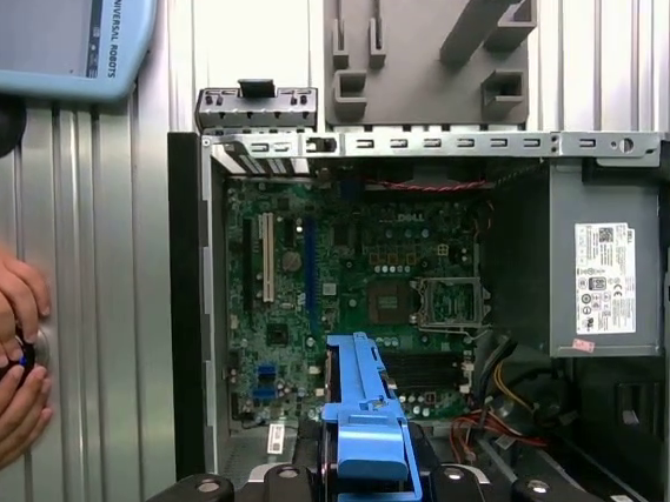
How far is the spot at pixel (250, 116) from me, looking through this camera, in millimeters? 344
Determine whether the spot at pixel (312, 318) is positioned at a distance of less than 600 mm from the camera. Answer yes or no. Yes
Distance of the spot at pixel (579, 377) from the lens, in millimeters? 460
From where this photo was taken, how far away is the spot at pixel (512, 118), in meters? 0.478
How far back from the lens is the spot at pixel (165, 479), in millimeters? 477
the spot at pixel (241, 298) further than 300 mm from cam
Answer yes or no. Yes
